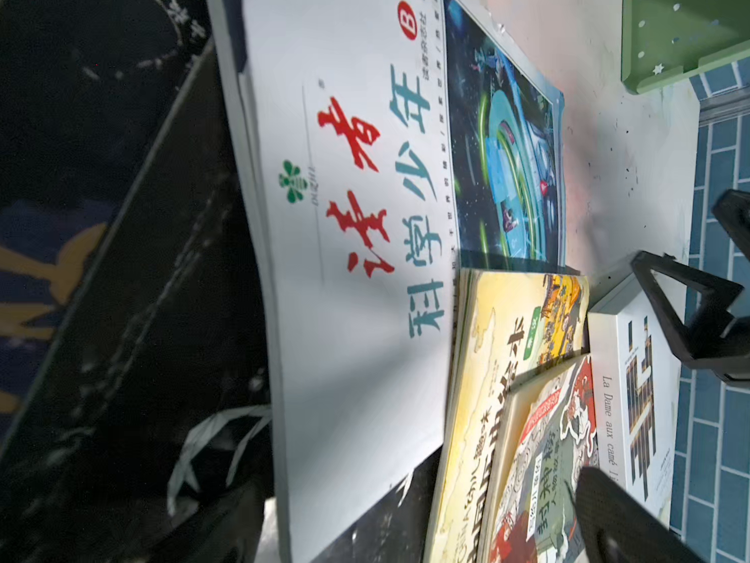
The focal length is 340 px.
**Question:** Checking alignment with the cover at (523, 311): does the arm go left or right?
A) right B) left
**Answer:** A

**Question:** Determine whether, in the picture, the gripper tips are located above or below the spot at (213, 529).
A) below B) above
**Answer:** B

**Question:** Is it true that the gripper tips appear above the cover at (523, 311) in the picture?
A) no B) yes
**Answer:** A

